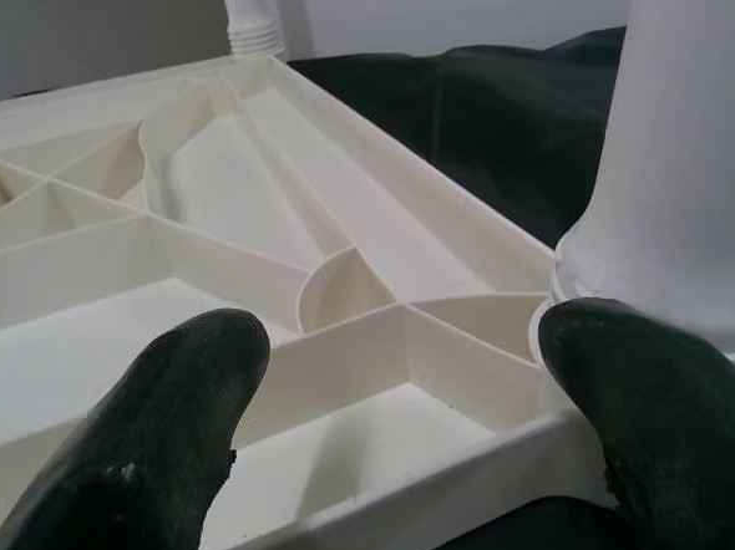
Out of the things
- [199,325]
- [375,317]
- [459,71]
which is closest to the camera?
[199,325]

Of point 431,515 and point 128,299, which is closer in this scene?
point 431,515

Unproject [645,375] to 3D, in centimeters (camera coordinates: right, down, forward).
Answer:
(4.0, 1.5, 7.3)

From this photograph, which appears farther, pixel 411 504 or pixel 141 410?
pixel 411 504

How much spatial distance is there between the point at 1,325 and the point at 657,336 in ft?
0.692

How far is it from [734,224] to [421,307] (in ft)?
0.265

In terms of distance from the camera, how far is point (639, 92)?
0.276 feet

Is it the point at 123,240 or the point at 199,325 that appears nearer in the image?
the point at 199,325

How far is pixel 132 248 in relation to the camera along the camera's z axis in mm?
200

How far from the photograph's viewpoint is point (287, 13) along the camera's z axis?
19.46 inches

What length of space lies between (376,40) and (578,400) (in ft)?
1.524

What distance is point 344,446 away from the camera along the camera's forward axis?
142mm

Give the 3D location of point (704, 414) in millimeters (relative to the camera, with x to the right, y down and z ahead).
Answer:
(43, 18, 64)

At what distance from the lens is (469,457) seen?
0.100 meters

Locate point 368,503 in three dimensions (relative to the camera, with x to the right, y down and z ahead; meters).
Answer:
(0.000, 0.043, 0.095)

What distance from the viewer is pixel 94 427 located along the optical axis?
62 mm

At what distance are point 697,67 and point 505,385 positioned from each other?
8.0cm

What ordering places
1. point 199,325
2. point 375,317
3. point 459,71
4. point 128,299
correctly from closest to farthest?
point 199,325
point 375,317
point 128,299
point 459,71

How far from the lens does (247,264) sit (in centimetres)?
17.7

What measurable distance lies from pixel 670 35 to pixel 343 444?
119 millimetres

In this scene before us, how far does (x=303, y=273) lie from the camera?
0.165 m

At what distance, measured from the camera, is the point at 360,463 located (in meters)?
0.137

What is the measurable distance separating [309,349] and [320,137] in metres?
0.195
